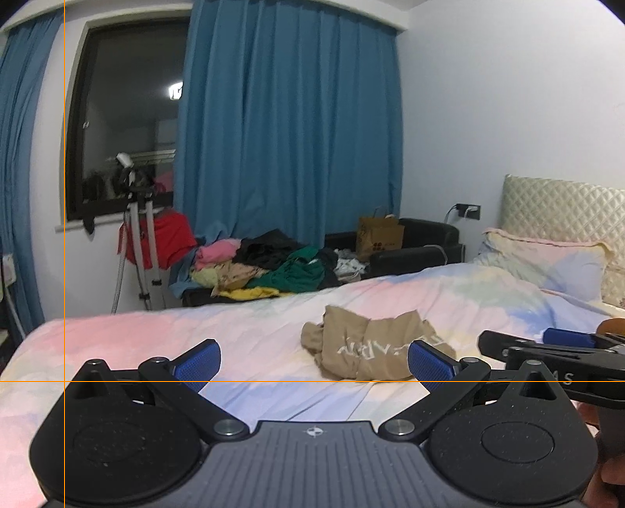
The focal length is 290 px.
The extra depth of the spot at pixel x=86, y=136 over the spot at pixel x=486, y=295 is 0.51m.
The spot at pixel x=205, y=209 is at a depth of 1.63m.
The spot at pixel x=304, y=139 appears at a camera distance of 1.79m.
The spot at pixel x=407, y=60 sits 1.80m from the camera.
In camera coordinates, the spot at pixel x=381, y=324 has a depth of 0.63m.
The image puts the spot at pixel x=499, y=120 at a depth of 1.28m.
